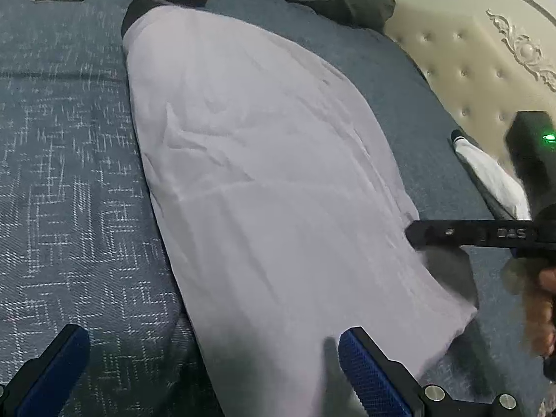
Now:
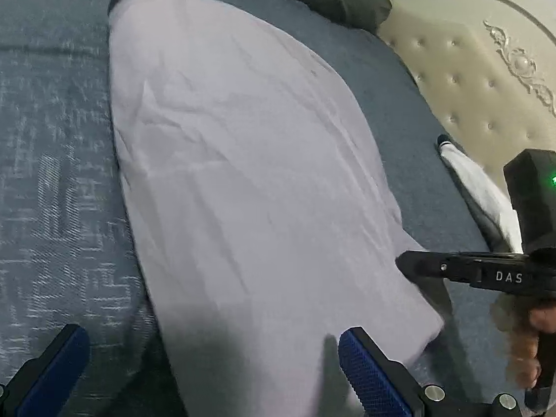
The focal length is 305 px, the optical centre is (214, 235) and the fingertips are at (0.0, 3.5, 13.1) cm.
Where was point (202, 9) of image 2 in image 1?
[215, 28]
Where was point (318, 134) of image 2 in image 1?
[333, 144]
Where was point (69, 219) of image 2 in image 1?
[105, 241]
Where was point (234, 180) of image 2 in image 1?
[260, 196]
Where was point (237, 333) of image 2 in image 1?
[264, 338]
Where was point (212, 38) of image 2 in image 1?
[226, 55]
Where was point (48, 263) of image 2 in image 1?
[88, 284]
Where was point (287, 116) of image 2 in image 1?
[303, 129]
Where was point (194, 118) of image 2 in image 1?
[218, 140]
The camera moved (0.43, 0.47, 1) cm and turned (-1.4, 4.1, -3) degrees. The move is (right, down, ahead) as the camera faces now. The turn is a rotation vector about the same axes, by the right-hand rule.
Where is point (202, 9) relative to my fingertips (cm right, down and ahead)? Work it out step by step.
In image 1: (215, 28)
Lens distortion: too large to triangulate
Estimated depth ≈ 20.8 cm
Right of the camera ≈ -1.1 cm
Down from the camera ≈ -19.3 cm
Offset = (right, down, depth) - fingertips = (-1.1, -19.3, 20.8) - (0.0, 3.5, 13.1) = (-1.1, -22.8, 7.7) cm
If I closed now, would that point be between the fingertips? no
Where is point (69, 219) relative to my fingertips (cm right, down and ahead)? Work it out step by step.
In image 1: (105, 241)
Lens distortion: too large to triangulate
Estimated depth ≈ 15.5 cm
Right of the camera ≈ -8.0 cm
Down from the camera ≈ -0.9 cm
Offset = (right, down, depth) - fingertips = (-8.0, -0.9, 15.5) - (0.0, 3.5, 13.1) = (-8.0, -4.4, 2.4) cm
If I closed now, would that point be between the fingertips? no
